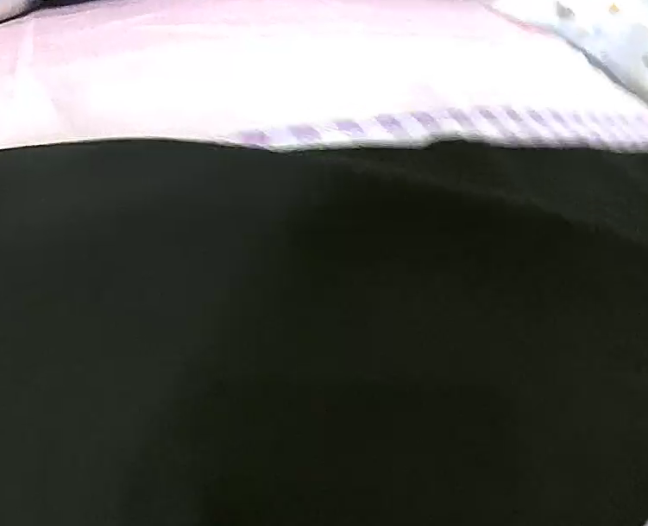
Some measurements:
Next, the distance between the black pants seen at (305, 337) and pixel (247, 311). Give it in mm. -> 19 millimeters
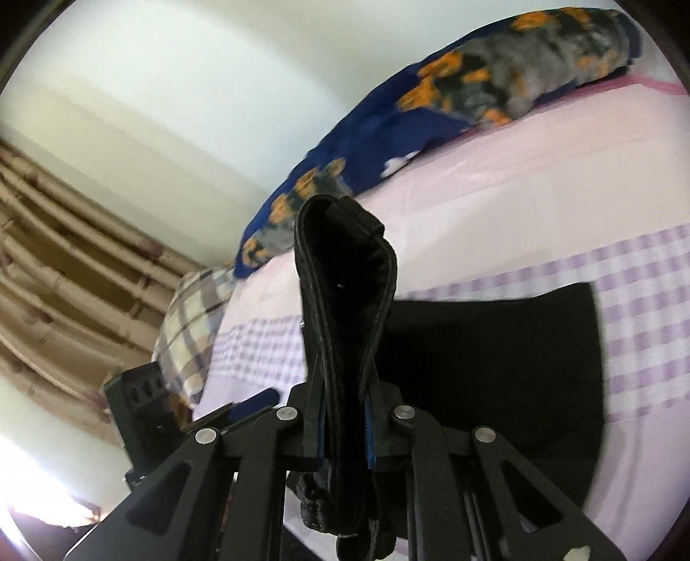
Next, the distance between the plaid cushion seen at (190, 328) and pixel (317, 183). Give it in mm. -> 674 millimeters
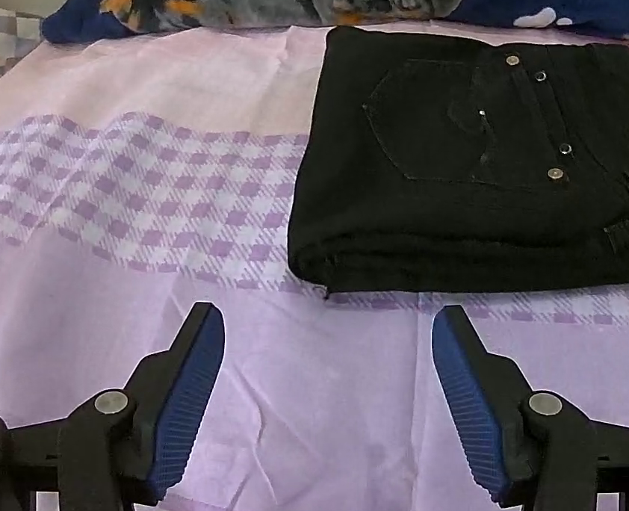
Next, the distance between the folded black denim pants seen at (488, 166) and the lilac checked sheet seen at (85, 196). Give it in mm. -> 275 millimeters
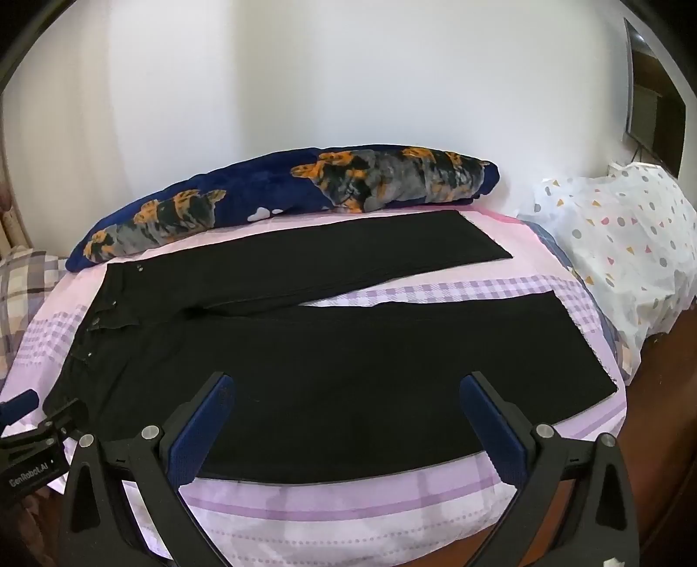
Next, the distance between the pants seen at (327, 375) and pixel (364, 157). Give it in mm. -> 396 millimeters
